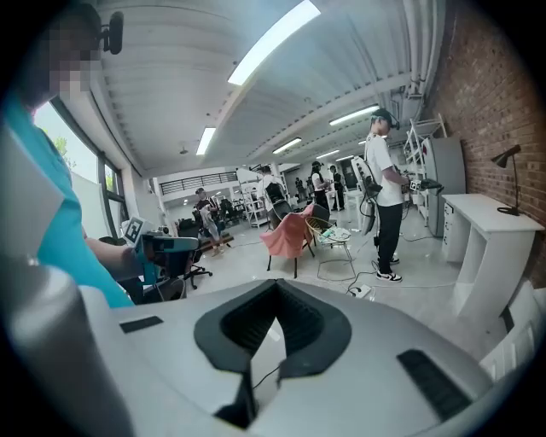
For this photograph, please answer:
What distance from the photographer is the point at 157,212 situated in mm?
2409

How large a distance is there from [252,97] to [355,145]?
461.7 centimetres

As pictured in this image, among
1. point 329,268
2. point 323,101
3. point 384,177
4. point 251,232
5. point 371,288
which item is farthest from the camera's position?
point 251,232

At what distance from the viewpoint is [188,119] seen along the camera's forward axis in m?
1.83

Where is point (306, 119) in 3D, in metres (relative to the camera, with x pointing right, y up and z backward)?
(0.764, 2.528, -2.842)

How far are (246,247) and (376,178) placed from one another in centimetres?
292.2

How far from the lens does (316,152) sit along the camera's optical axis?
461.5 centimetres

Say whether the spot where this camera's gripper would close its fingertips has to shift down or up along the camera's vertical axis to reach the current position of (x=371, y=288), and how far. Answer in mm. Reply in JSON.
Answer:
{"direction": "down", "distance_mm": 677}

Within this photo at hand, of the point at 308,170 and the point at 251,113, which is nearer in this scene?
the point at 251,113

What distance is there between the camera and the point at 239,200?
498.7 cm

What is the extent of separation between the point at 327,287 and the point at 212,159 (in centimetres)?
485.5

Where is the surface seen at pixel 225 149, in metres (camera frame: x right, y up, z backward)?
(-1.645, 2.158, -3.734)

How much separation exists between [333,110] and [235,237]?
4573mm

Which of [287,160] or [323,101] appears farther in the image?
[287,160]

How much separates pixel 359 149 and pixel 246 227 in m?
5.75

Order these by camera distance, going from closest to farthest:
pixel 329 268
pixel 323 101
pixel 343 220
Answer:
pixel 329 268, pixel 323 101, pixel 343 220

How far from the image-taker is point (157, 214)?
7.755ft

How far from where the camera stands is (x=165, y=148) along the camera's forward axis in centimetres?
232.3

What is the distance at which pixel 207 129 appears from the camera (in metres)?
1.89

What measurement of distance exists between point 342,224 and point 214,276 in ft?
9.91

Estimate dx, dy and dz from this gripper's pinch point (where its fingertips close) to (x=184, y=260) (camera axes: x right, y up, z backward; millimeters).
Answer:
(-208, -49, -151)

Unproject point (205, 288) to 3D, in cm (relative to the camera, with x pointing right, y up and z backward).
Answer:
(-114.5, -113.3, -176.8)

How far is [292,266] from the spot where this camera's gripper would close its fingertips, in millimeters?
1937

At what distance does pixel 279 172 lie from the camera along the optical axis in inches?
195.10

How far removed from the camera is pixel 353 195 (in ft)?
7.73

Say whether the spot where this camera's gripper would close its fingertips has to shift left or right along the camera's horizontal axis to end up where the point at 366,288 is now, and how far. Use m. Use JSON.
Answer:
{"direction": "right", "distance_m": 0.905}

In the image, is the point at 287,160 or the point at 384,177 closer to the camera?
the point at 384,177
